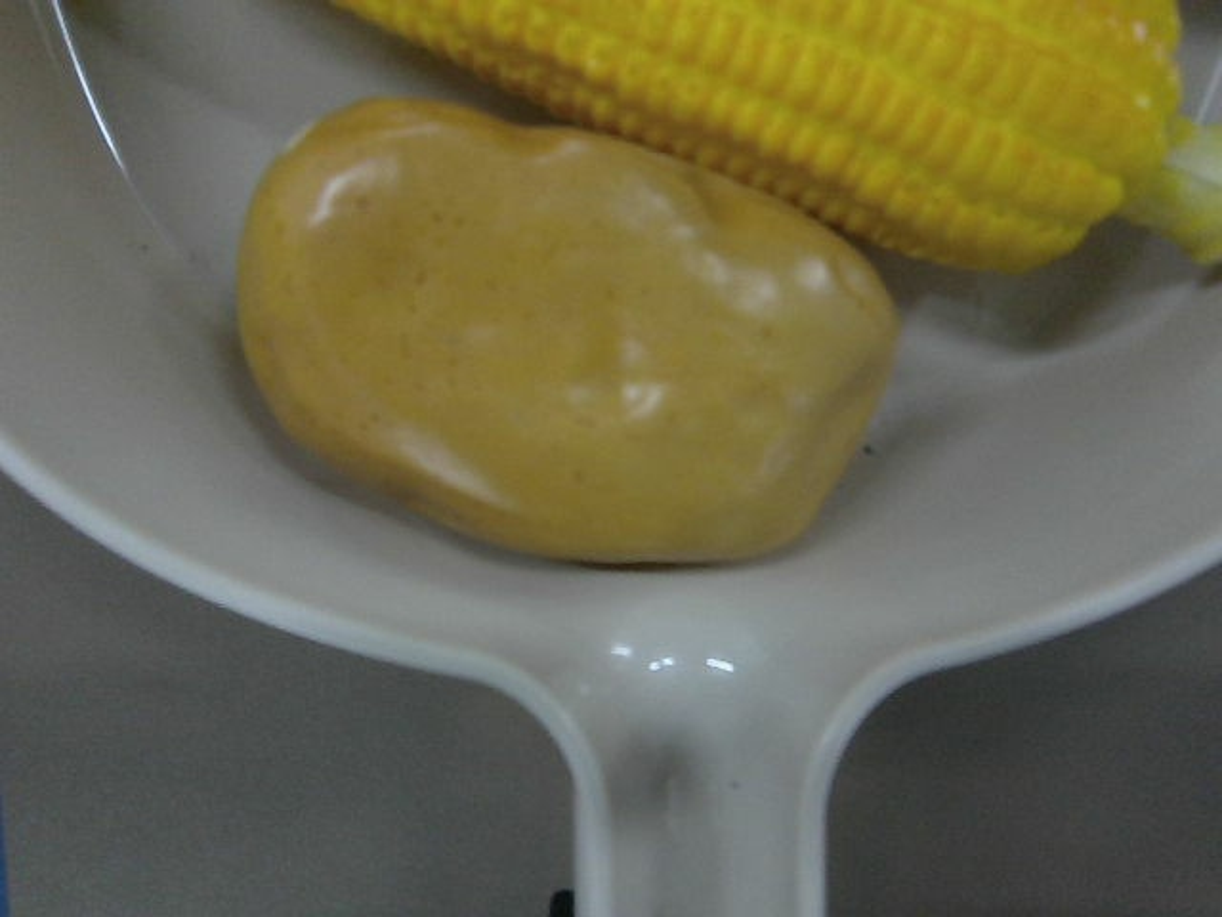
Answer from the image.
**Question:** After applying np.flipud to the image, which would appear higher, the potato or the corn?
**Answer:** the potato

**Question:** Turning the picture a quarter turn counterclockwise, is the potato then below or above the corn?
**Answer:** below

**Question:** Suppose the potato leans over sideways onto the corn. Which side of the potato should be propped, left or right, camera's view?
**Answer:** right

**Question:** In pixel coordinates where y counts downward from the top row, which of the potato or the corn has the smaller y value?
**Answer:** the corn

